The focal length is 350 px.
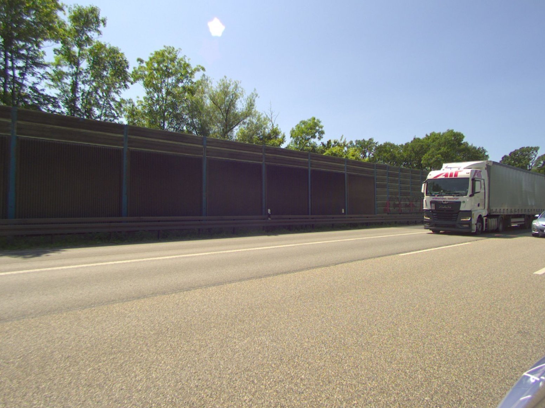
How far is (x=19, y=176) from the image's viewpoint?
1210cm

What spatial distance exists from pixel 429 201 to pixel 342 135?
1283 cm

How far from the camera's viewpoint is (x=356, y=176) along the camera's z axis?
26.5 m

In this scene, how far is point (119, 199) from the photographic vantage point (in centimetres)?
1445

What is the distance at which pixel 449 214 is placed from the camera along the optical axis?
757 inches

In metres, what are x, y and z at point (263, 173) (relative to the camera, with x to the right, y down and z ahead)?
(-0.54, -1.68, 20.18)

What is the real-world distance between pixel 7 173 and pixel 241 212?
10.5m

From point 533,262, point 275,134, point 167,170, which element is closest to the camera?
point 533,262

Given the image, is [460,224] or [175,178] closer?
[175,178]

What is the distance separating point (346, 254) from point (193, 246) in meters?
5.31

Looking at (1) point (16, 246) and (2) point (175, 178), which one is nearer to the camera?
(1) point (16, 246)

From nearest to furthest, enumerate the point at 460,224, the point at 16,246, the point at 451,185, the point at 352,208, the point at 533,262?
the point at 533,262 → the point at 16,246 → the point at 460,224 → the point at 451,185 → the point at 352,208

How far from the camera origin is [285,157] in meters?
21.5

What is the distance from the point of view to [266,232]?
58.9 ft

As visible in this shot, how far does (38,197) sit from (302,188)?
1440 centimetres

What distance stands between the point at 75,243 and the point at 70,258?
2933 mm

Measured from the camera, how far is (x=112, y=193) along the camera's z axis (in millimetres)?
14262

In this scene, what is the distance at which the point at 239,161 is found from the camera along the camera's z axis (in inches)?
747

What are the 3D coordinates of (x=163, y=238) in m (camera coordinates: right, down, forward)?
(-4.60, 1.41, 14.59)

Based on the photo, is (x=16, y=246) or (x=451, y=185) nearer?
(x=16, y=246)

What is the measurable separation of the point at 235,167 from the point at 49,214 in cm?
908

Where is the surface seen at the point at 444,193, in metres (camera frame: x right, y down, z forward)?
(9.21, -0.54, 19.32)

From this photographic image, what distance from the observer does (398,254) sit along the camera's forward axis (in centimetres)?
1079
